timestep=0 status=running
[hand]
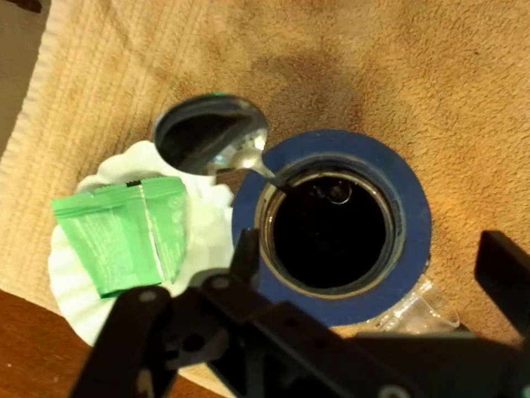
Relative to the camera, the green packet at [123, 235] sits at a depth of 29.5 centimeters.
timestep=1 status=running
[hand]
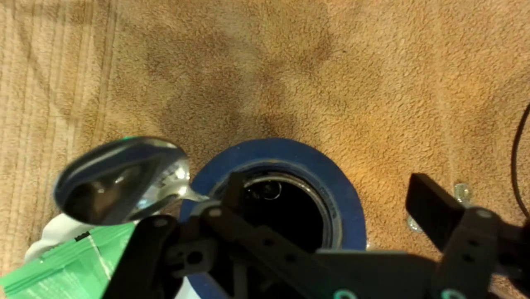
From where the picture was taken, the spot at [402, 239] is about 28.3 centimeters away.
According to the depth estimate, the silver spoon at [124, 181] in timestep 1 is 11.3 centimeters from the camera.
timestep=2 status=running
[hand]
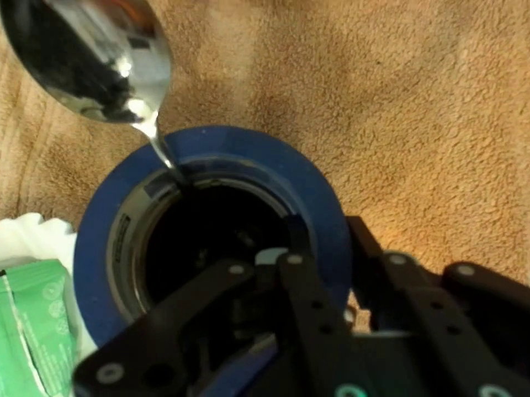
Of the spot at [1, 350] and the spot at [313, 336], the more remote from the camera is the spot at [1, 350].
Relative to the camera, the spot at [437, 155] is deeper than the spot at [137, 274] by 10.3 centimeters.
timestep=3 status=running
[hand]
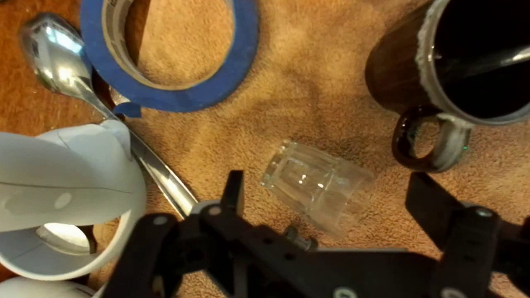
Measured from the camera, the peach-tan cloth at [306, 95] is 22.1 centimeters away.
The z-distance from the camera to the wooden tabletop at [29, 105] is 21.0 centimeters.
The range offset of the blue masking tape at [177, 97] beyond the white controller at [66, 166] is 4.7 centimeters.
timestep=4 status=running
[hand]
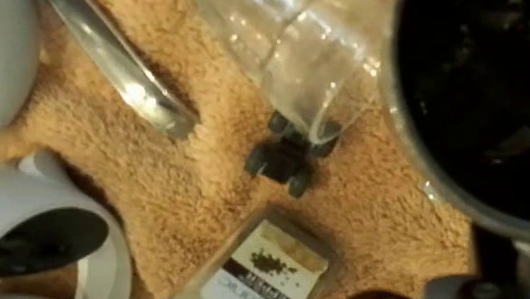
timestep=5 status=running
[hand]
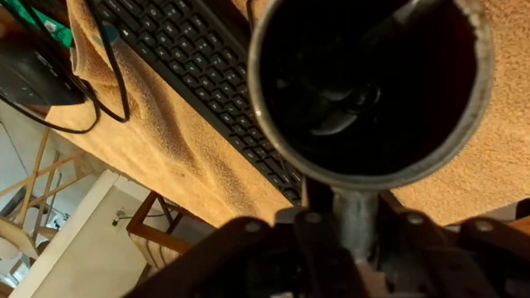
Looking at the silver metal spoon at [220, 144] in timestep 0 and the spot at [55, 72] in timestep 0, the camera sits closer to the silver metal spoon at [220, 144] in timestep 0.
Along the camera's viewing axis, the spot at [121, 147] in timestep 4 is 28.8 centimeters out.
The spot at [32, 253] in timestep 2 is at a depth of 23.6 centimeters.
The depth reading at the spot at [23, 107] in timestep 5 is 62.7 centimeters.
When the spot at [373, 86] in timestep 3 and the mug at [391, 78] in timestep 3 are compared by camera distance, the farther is the spot at [373, 86] in timestep 3.
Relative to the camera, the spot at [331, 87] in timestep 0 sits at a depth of 29.8 centimeters.
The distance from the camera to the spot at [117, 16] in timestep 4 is 27.7 centimeters.
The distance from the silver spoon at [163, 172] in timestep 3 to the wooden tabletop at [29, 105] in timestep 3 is 10.2 centimeters.
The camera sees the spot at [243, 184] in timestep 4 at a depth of 27.7 centimeters.
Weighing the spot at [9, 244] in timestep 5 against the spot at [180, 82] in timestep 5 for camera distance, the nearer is the spot at [180, 82] in timestep 5.
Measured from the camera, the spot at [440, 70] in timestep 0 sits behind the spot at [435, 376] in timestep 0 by 20.5 centimeters.
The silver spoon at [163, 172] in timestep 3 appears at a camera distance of 21.4 centimeters.
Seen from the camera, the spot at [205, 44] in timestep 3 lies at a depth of 21.0 centimeters.
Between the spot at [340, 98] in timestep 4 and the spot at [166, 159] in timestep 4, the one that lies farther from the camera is the spot at [166, 159] in timestep 4.
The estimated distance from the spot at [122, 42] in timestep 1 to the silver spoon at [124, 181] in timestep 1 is 18.9 centimeters.
